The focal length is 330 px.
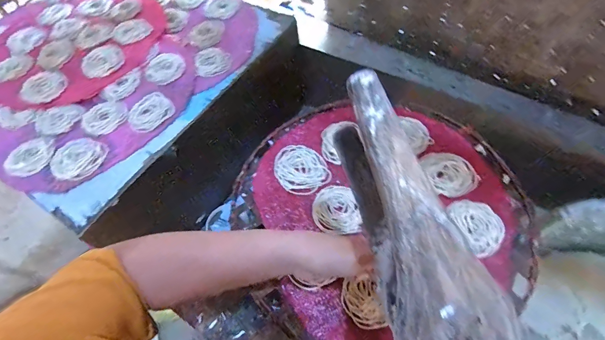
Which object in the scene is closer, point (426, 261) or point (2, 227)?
point (426, 261)

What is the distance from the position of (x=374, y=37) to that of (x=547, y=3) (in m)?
0.347

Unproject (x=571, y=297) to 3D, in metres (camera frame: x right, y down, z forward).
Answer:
(0.414, 0.197, 0.501)

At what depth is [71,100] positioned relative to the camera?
1.827 feet

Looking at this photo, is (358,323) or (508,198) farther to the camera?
(508,198)

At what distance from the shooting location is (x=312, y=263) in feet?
0.992

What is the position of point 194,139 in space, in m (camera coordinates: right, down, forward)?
(-0.168, -0.047, 0.505)

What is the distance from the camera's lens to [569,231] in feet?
1.664

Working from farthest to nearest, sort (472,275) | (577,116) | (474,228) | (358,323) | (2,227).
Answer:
(2,227) > (577,116) > (474,228) > (358,323) > (472,275)

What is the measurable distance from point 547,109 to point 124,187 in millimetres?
788

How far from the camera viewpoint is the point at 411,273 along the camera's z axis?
7.39 inches

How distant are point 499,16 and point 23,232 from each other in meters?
1.443

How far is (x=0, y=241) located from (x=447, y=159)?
4.336ft

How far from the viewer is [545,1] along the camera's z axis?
0.535 m

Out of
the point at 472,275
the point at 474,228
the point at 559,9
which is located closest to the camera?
the point at 472,275

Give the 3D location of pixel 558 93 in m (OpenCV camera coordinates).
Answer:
(0.500, -0.150, 0.636)

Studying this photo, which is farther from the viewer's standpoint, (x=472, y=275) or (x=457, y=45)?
(x=457, y=45)

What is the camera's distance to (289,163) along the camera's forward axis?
48.7 cm

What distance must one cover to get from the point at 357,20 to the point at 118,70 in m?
0.544

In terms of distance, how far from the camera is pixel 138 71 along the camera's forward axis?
573 millimetres

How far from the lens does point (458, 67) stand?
0.703m

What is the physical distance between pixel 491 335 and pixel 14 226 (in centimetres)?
134.8

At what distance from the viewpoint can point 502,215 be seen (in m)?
0.419
